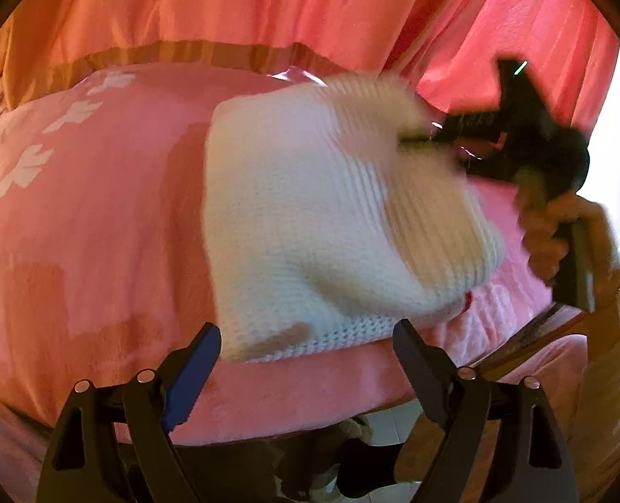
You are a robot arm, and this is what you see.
> What's the distance to the spot at pixel <444, 366> from the camera position?
1) 0.154 m
2) 0.073 m
2
> What is the depth value of the spot at pixel <108, 213>?
1) 0.288 m
2) 0.178 m
2
> camera-to-spot at pixel <422, 90> minus camera-to-spot at pixel <480, 341>?
1) 0.225 m
2) 0.350 m
3) 0.543 m
2
> Estimate how far from the lens the spot at pixel <375, 66> is.
1) 0.667 m
2) 0.473 m
2
